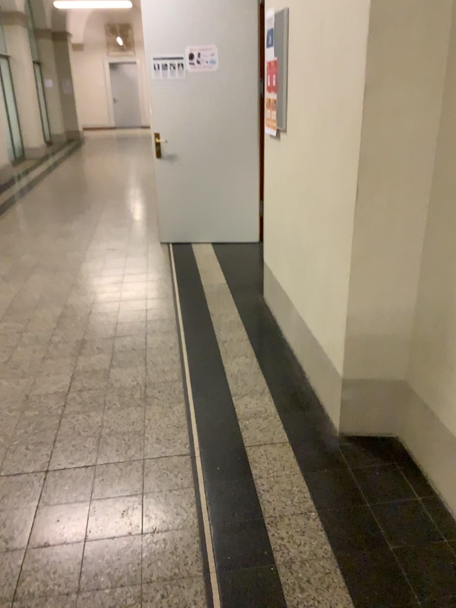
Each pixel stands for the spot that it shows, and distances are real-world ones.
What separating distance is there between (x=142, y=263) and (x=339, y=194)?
2816 mm

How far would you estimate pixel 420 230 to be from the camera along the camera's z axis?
1.94 meters

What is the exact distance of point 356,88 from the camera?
182cm

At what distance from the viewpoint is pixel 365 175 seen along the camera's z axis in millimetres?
1907

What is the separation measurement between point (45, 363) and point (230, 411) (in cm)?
120

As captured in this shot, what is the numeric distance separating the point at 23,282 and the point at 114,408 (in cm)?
215

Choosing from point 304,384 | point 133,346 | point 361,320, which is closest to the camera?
point 361,320

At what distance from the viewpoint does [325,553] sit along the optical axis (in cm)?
173

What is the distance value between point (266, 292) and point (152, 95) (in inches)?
90.6

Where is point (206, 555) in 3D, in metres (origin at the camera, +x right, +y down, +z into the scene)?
(-0.07, 0.88, 1.73)

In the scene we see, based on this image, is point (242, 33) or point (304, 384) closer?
point (304, 384)

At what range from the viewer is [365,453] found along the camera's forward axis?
7.20 feet

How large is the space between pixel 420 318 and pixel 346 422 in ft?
1.99

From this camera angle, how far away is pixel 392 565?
1680 mm

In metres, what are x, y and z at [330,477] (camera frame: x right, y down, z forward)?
(0.42, 0.73, 2.06)

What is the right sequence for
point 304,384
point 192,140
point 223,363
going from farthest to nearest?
point 192,140
point 223,363
point 304,384

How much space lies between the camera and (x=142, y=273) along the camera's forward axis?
4.38 meters

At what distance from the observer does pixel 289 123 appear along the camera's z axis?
106 inches

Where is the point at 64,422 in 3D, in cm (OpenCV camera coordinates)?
(-78, 60, 244)

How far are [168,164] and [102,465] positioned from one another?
3416 millimetres

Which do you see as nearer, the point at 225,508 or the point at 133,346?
the point at 225,508

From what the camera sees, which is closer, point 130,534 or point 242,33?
point 130,534

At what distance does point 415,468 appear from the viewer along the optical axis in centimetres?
209
